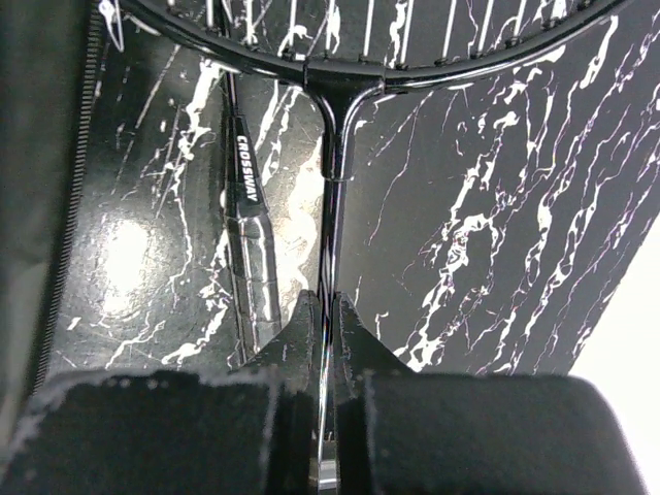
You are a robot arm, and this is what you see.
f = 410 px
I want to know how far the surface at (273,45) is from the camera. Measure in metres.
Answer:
0.203 metres.
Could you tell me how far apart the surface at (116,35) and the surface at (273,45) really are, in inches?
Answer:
2.8 inches.
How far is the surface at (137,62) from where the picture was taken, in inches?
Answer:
7.1 inches.
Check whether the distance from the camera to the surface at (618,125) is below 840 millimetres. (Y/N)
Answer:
Y.
